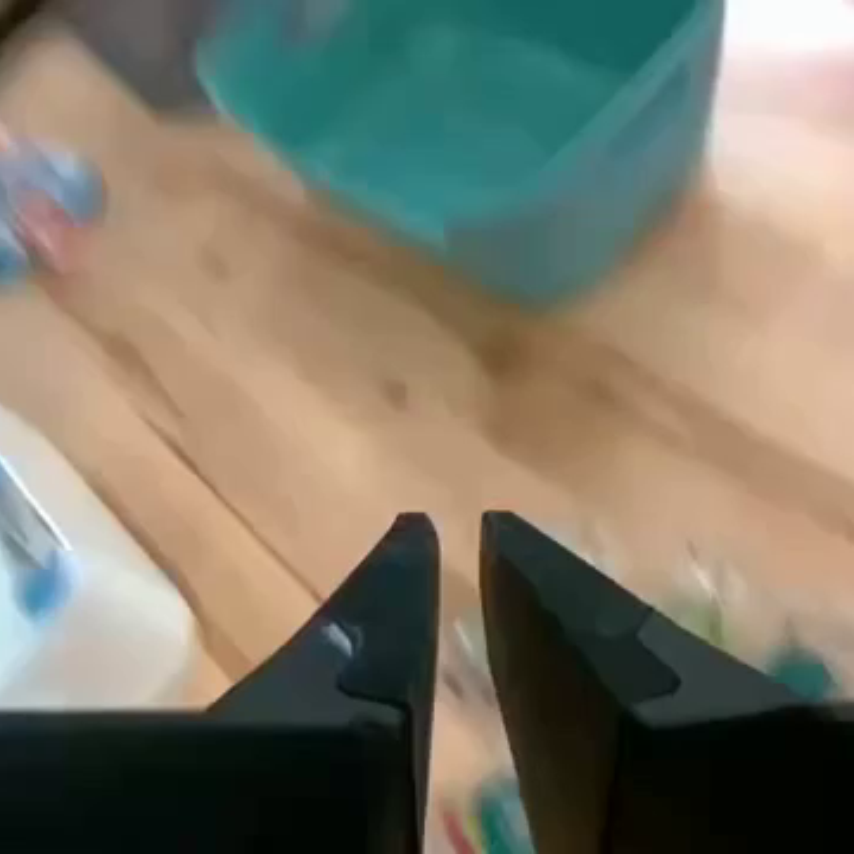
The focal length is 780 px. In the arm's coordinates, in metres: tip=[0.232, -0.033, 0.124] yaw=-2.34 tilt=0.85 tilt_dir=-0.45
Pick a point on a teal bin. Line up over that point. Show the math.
Teal bin: pixel (492, 122)
Where the gripper would land: (597, 670)
Error right in the picture ≈ -0.021 m
Error up in the picture ≈ 0.230 m
Picture right, in the arm's axes = (cos(yaw), sin(yaw)) = (cos(-2.34), sin(-2.34)) = (-0.696, -0.718)
Picture up, in the arm's axes = (-sin(yaw), cos(yaw)) = (0.718, -0.696)
Move = error right × picture right + error up × picture up = -0.021 × (-0.696, -0.718) + 0.230 × (0.718, -0.696) = (0.180, -0.145) m
Target = tip + move = (0.232, -0.033) + (0.180, -0.145) = (0.412, -0.178) m
Length of the move = √(0.180² + (-0.145)²) = 0.231 m
Lined up before the move (within 0.02 m)? 0.231 ≥ 0.02, so no
